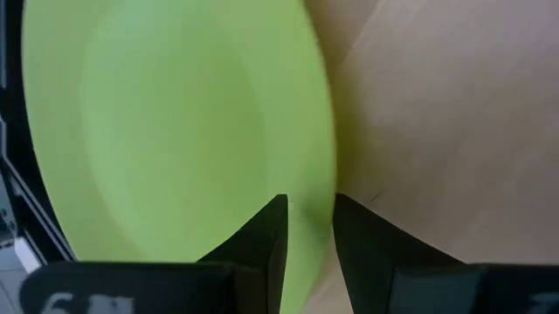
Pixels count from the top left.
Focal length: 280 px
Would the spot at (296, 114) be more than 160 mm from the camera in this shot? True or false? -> False
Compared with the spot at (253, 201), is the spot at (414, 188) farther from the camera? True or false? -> False
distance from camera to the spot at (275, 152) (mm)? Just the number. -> 120
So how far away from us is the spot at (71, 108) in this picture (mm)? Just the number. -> 199
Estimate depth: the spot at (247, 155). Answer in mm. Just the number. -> 131
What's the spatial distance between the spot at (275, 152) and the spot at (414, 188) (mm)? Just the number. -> 55
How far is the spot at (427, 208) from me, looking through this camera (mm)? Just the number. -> 94
